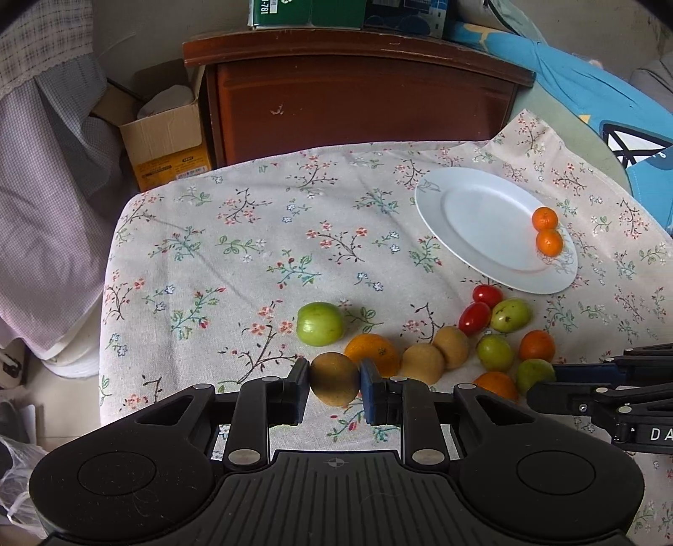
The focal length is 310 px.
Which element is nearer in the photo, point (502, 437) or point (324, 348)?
point (502, 437)

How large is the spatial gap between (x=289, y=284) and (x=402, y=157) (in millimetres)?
240

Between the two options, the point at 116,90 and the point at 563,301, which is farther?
the point at 116,90

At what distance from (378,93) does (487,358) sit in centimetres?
32.0

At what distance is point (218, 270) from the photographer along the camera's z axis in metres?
0.247

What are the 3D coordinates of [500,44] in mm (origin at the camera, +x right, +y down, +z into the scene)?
(286, -432, 366)

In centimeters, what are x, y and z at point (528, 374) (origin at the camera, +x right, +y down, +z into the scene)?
(11.9, 5.3, 16.5)

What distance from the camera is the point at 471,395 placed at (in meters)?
0.088

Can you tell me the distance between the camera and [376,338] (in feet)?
0.622

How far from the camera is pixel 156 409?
7.6 cm

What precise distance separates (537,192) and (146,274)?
19.76 inches

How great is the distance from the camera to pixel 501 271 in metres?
0.257

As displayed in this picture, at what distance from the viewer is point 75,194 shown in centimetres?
29.8

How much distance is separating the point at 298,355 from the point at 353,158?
26.0cm

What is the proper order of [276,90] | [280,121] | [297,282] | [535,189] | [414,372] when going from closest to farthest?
[414,372] < [297,282] < [276,90] < [280,121] < [535,189]

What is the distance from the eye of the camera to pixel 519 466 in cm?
5.1

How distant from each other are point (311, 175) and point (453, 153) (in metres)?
0.231

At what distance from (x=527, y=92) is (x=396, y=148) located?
0.265m

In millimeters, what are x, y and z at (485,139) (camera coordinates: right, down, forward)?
(246, -251, 438)

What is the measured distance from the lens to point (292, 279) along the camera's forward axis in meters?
0.247

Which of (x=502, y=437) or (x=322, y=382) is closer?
(x=502, y=437)

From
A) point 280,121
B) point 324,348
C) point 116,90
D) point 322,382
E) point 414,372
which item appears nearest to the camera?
point 322,382

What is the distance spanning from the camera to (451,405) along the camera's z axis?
9.2 centimetres
